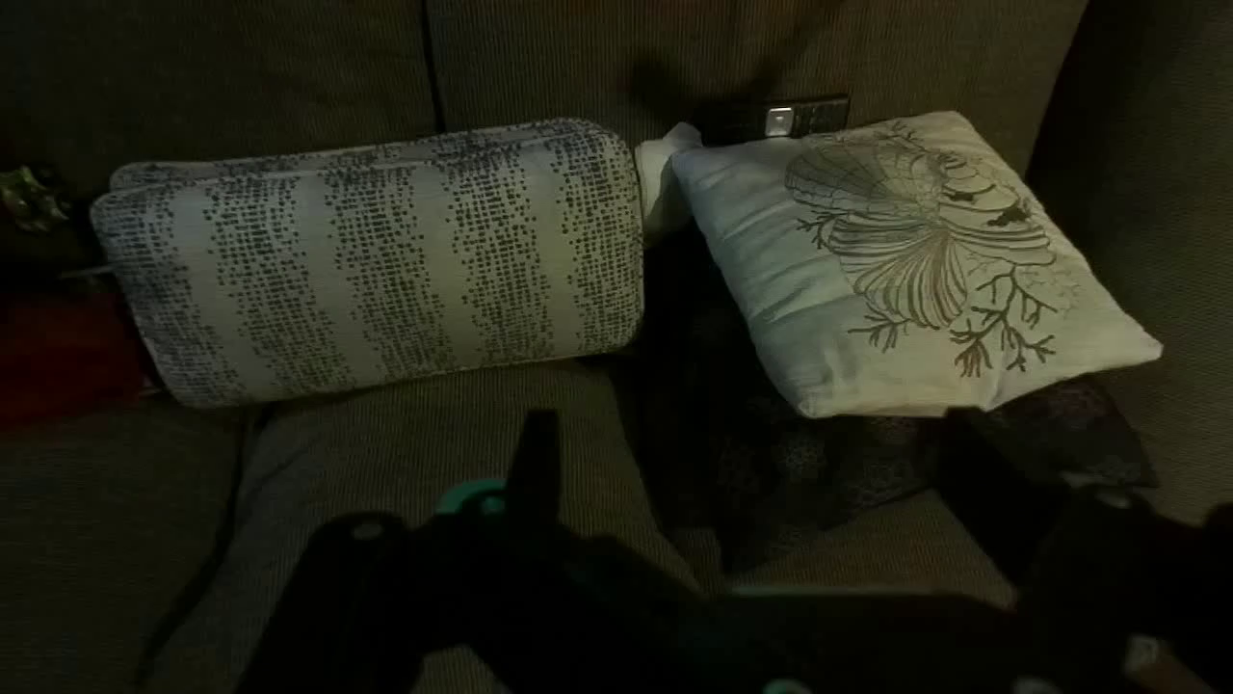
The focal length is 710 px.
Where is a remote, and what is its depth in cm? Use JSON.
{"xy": [827, 116], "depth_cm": 92.0}
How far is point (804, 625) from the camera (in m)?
0.089
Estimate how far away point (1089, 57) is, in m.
0.941
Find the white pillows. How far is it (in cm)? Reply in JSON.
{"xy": [414, 260], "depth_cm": 75.8}
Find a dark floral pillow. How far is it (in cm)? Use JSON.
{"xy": [800, 481], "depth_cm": 76.6}
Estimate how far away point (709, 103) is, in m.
0.891
